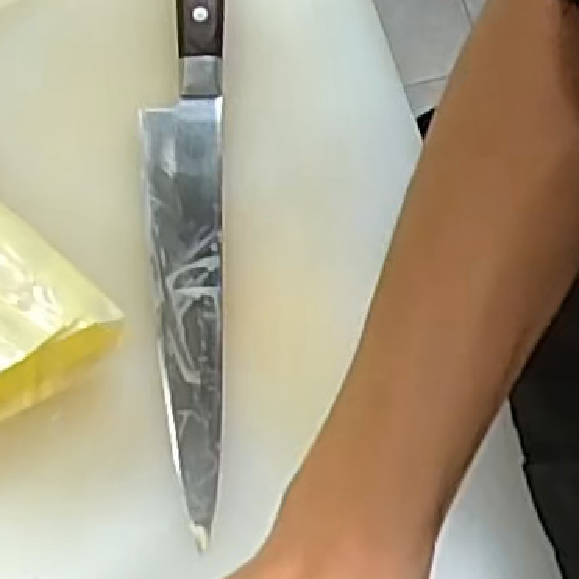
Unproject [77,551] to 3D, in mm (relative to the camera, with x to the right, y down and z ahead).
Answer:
(-94, 115, 451)

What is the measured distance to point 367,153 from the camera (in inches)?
18.92

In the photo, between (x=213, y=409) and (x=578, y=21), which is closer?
(x=578, y=21)

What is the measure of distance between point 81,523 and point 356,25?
10.74 inches

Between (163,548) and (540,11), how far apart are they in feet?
0.917

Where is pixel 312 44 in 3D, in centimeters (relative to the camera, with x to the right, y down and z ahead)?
(1.2, -12.1, 49.4)

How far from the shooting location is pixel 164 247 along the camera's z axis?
18.30 inches

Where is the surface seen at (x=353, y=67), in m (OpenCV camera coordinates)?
(0.032, -0.109, 0.497)

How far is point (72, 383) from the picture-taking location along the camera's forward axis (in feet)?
1.488

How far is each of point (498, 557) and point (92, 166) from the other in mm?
253

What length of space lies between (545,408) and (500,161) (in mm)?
126

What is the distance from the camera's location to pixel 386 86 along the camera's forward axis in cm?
49.8

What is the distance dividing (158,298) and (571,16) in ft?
0.769

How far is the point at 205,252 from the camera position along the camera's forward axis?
0.465m

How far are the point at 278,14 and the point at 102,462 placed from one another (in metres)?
0.229

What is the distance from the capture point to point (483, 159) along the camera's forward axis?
310 millimetres

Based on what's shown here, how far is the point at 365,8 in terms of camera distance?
0.510 metres

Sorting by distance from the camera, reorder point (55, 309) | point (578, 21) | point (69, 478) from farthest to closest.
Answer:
point (69, 478), point (55, 309), point (578, 21)

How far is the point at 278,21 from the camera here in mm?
489

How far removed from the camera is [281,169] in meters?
0.471

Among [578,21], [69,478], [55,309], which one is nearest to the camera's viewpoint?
[578,21]

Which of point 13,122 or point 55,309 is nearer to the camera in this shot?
point 55,309
